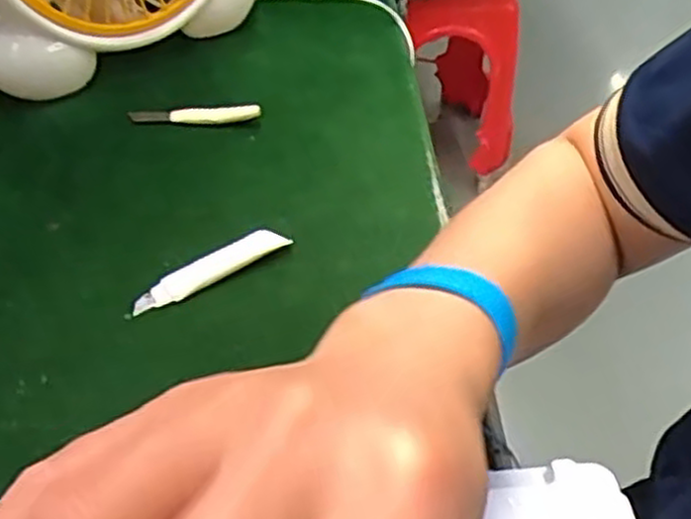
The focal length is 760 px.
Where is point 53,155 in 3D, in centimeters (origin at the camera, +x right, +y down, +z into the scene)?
(-18.4, -6.6, 48.7)

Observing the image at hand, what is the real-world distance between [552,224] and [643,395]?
0.17m

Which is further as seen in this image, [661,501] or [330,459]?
[661,501]

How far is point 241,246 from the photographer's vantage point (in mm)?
427

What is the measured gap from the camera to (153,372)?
0.38m

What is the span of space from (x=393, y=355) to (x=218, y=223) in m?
0.25

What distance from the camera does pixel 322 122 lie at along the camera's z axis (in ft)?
1.75

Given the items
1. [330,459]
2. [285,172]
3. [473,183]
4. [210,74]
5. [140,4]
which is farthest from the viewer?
[473,183]

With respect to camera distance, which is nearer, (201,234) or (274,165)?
(201,234)

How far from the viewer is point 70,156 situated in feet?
1.60

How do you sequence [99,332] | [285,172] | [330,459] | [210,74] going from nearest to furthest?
[330,459], [99,332], [285,172], [210,74]

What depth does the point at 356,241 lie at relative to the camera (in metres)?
0.45

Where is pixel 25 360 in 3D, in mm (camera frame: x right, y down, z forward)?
(-156, 49, 374)

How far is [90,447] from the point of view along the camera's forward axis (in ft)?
0.51

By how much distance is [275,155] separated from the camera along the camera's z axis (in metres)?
0.50

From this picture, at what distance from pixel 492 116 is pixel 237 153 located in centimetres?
116.0

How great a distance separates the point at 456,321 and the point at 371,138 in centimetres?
30.0

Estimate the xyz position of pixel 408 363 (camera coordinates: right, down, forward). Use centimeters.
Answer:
(1.7, 2.9, 21.1)

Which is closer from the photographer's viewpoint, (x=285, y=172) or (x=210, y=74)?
(x=285, y=172)

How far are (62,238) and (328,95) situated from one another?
0.21 meters

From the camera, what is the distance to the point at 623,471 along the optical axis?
0.44 metres

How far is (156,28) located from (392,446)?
47.4cm

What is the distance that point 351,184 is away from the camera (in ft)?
1.59
